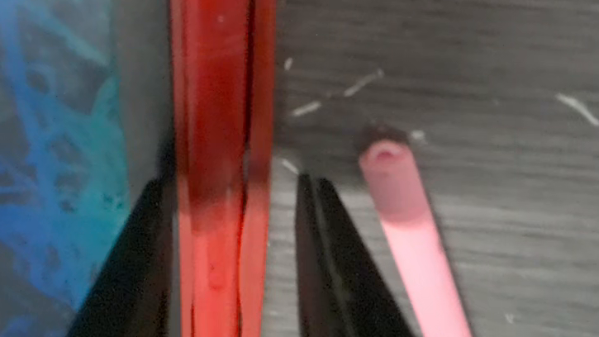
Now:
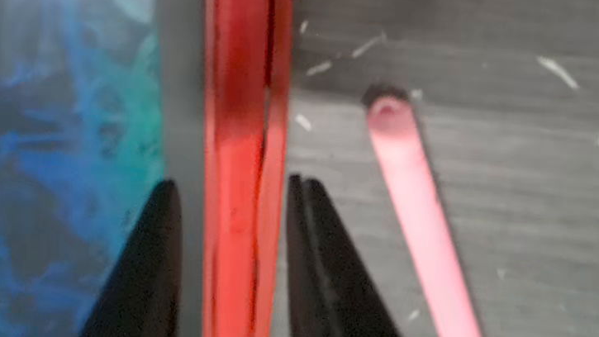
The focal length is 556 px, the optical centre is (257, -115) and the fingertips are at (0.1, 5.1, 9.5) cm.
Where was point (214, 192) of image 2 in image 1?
[189, 248]
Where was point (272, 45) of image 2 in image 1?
[251, 88]
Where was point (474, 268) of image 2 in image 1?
[480, 314]
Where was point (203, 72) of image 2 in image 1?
[173, 118]
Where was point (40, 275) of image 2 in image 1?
[1, 331]
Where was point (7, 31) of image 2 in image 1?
out of view
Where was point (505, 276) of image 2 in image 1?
[513, 321]
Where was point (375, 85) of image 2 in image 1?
[370, 126]
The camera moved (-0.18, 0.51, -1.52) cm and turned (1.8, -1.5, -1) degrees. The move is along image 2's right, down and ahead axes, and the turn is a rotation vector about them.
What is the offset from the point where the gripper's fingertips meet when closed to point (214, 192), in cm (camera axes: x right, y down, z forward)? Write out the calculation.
Match in image 1: (189, 248)
Lens distortion: small
Corrected for the turn = (189, 248) rotated by (-1.8, 1.5, 1) degrees = (196, 271)
Shift in y = 271 - 192 = 79 px
Pixels from centre = 271 - (-115) = 386 px
Depth = (focal length × move down - pixels from centre × move ahead) / shift = (556 × 0.51 - 386 × (-1.52)) / 79 = (283.56 - (-586.72)) / 79 = 870.28 / 79 = 11.0 cm
Right of the camera ≈ -0.9 cm
Down from the camera ≈ 5.7 cm
From the fingertips = (right, down, depth) - fingertips = (-0.9, 5.7, 11.0) - (0.1, 5.1, 9.5) = (-1.0, 0.6, 1.5) cm
Would the fingertips close on that exact spot? maybe
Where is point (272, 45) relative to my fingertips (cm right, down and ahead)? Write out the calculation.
Match in image 1: (251, 88)
Lens distortion: small
Corrected for the turn = (251, 88) rotated by (-1.8, 1.5, 1) degrees = (262, 108)
Shift in y = 108 - 45 = 63 px
Pixels from centre = 108 - (-115) = 223 px
Depth = (focal length × move down - pixels from centre × move ahead) / shift = (556 × 0.51 - 223 × (-1.52)) / 63 = (283.56 - (-338.96)) / 63 = 622.52 / 63 = 9.9 cm
Right of the camera ≈ 0.3 cm
Down from the camera ≈ 2.6 cm
From the fingertips = (right, down, depth) - fingertips = (0.3, 2.6, 9.9) - (0.1, 5.1, 9.5) = (0.2, -2.5, 0.4) cm
Would the fingertips close on that exact spot? no
